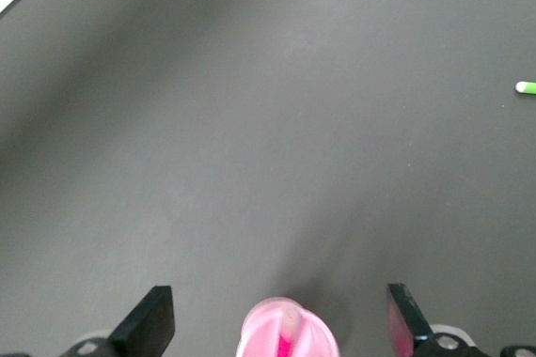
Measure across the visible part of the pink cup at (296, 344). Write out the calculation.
True size ≈ 8.9 cm
Opposite edges: (239, 344), (337, 344)
Size in the image = 337 − 239 = 98 px
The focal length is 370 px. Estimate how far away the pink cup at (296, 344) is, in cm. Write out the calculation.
Depth = focal length × true size ÷ size in the image = 370 × 8.9 ÷ 98 = 33.6 cm
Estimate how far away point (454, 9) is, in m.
0.545
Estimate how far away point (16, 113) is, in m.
0.422
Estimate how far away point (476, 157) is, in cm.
49.8
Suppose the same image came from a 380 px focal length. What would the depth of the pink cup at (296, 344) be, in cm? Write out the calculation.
Depth = focal length × true size ÷ size in the image = 380 × 8.9 ÷ 98 = 34.5 cm
